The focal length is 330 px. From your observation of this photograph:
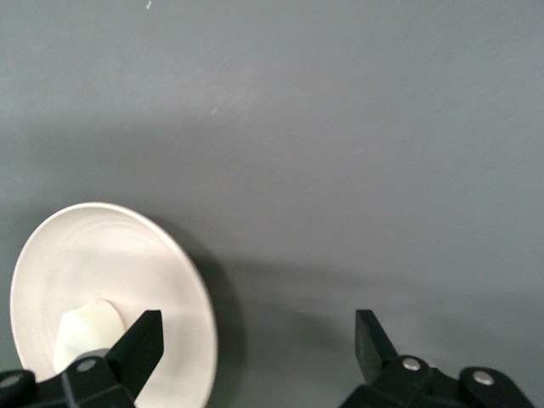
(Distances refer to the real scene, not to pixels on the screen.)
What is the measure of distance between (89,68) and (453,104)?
0.283 metres

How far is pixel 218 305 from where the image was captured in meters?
0.262

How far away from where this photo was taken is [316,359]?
0.792 feet

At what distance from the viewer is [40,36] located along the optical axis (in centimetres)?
28.8

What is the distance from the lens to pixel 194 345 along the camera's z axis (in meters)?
0.259

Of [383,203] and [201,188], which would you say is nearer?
[383,203]

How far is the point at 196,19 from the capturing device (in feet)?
0.807

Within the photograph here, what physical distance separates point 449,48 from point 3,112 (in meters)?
0.379

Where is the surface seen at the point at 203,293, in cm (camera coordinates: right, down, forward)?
(-5.4, 6.7, 24.9)

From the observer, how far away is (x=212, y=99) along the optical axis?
24.7cm

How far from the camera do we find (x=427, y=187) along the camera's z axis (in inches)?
8.28

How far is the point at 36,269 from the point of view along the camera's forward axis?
27.7 cm

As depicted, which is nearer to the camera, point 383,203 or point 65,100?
point 383,203

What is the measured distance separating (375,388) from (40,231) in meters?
0.276

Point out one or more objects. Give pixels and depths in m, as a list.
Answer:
- bun (86, 327): 0.264 m
- plate (110, 254): 0.275 m

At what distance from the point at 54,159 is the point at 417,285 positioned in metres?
0.319

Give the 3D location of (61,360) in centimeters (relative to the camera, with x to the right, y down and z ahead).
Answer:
(-17.4, 12.7, 26.6)

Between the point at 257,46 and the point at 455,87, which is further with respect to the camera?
the point at 257,46
